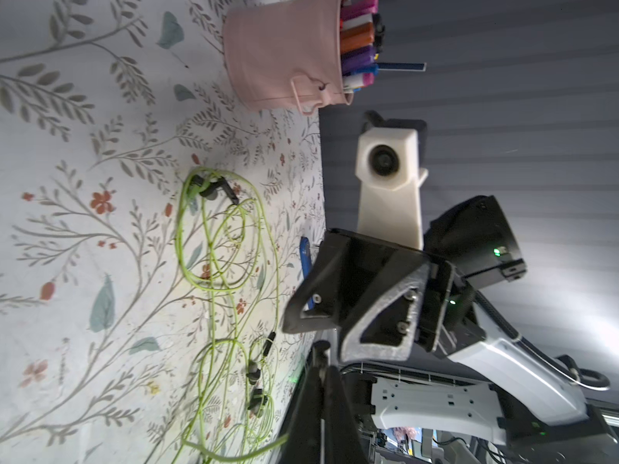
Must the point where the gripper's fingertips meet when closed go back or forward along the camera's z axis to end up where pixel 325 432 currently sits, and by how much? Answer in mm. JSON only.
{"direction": "back", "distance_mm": 26}

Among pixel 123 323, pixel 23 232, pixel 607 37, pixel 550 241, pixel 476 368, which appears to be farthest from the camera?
pixel 550 241

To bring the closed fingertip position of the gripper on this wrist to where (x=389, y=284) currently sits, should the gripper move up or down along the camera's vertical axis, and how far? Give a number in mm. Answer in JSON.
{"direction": "up", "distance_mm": 24}

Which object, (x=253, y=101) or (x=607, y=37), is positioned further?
(x=607, y=37)

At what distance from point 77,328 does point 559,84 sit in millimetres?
737

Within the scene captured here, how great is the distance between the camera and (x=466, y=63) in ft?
1.622

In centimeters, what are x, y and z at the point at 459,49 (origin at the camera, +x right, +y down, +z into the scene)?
(29.1, -33.0, 49.0)

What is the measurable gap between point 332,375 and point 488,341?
0.269 m

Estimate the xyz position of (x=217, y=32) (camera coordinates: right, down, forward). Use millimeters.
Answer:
(-86, -175, 247)

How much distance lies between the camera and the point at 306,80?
0.812ft

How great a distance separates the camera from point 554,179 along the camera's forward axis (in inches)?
20.23

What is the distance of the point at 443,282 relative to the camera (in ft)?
0.523

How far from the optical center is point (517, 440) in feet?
1.085

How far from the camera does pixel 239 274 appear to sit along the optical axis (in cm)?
29.9

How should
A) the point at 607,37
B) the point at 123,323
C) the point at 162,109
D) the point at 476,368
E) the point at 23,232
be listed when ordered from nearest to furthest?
the point at 23,232 → the point at 123,323 → the point at 162,109 → the point at 476,368 → the point at 607,37

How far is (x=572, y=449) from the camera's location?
0.289 metres

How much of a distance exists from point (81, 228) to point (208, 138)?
12.6 cm

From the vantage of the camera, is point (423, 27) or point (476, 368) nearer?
point (476, 368)

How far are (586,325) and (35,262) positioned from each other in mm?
941

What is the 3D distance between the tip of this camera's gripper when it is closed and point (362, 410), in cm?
41.6

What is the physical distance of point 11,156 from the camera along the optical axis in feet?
0.403

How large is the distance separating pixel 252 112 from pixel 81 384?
274 mm

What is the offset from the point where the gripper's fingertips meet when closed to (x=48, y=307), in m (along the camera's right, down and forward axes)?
(-0.137, -0.014, 0.043)

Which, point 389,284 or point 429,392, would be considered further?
point 429,392

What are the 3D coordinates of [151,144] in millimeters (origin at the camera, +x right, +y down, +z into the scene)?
(-111, -58, 188)

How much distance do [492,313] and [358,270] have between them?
0.231m

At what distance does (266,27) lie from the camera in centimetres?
24.2
